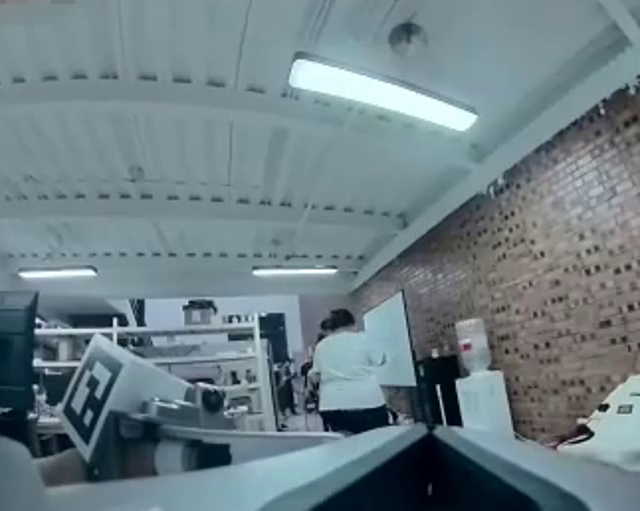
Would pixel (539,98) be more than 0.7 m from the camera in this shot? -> yes
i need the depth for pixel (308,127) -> 2.15 m
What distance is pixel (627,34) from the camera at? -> 0.96 m
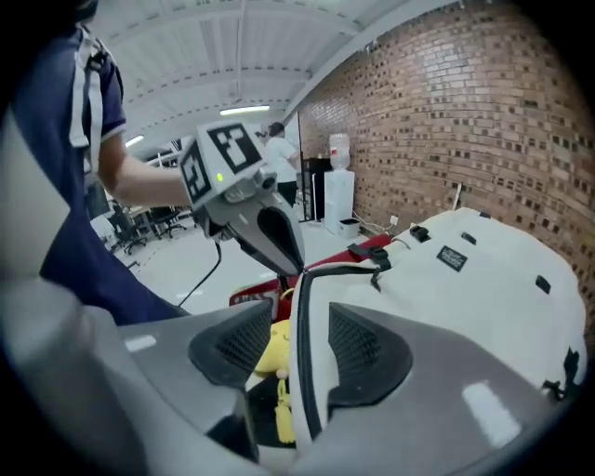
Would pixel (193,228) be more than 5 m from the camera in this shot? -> no
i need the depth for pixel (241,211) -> 0.14 m
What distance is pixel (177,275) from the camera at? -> 1.43 m
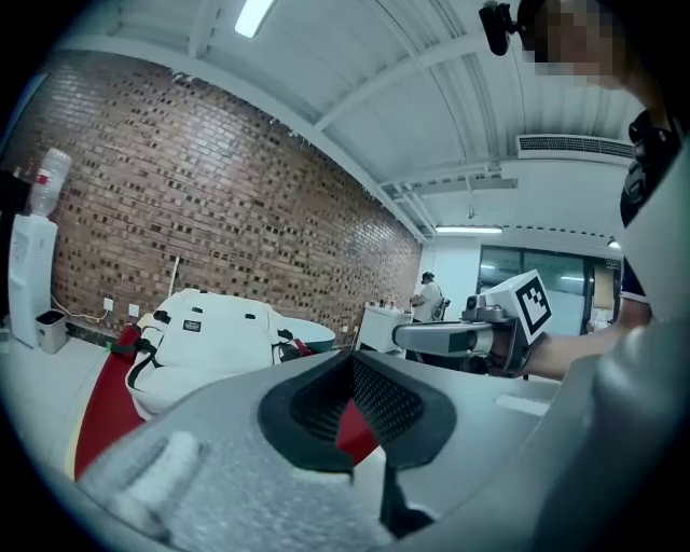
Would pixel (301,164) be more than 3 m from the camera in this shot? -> no
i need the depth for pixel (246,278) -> 1.32 m
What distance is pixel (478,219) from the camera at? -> 2.68 m
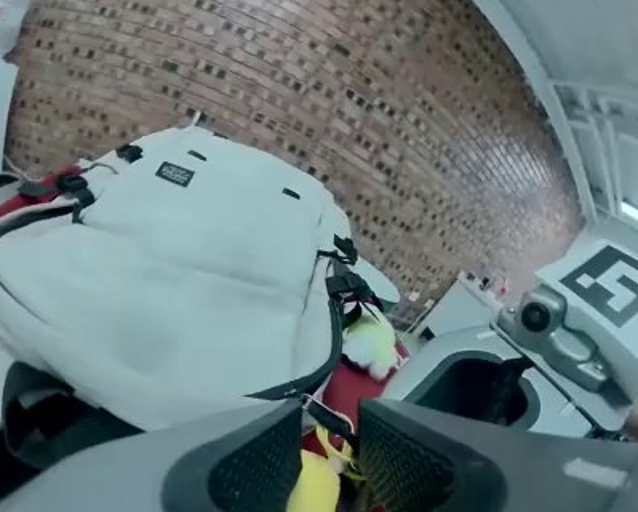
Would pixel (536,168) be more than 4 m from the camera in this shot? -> no
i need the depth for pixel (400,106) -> 1.31 m
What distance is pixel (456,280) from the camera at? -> 2.10 m
